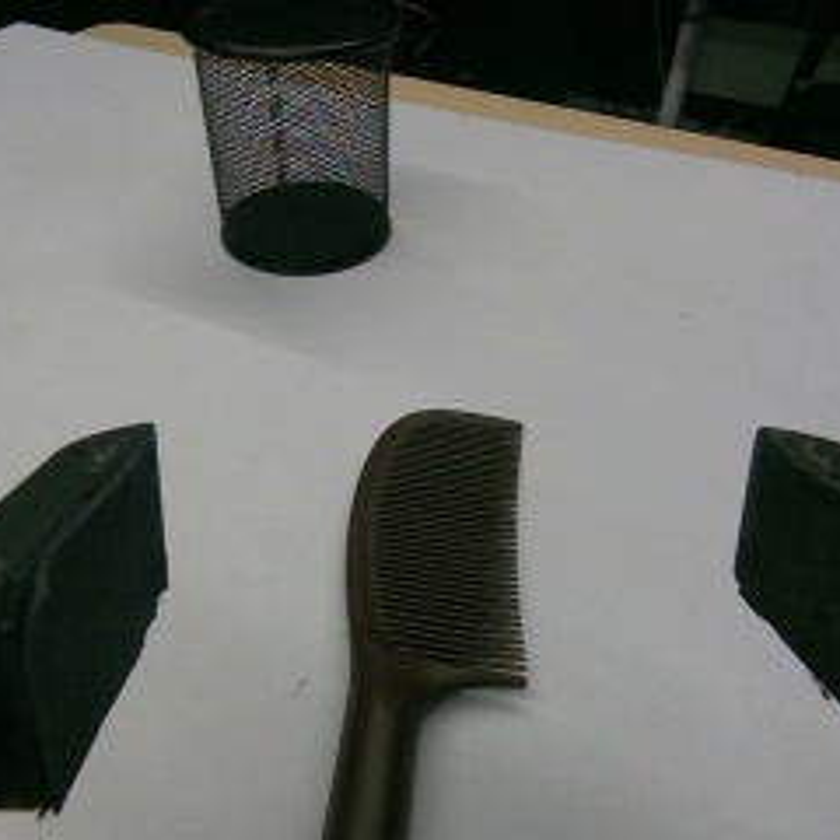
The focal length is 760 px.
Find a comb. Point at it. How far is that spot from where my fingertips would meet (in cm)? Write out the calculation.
Where the fingertips would meet: pixel (443, 463), depth ~ 11.2 cm
Comb: pixel (432, 519), depth ~ 23.4 cm
Forward = object depth - fingertip depth = 23.4 - 11.2 = 12.2 cm
Right of the fingertips ~ 0.6 cm
Down from the fingertips ~ 2.4 cm
Straight-line distance = sqrt(forward**2 + right**2 + down**2) = sqrt(12.2**2 + 0.6**2 + 2.4**2) = 12.4 cm
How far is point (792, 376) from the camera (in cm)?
29.3
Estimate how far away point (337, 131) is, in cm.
30.6
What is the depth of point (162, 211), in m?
0.39
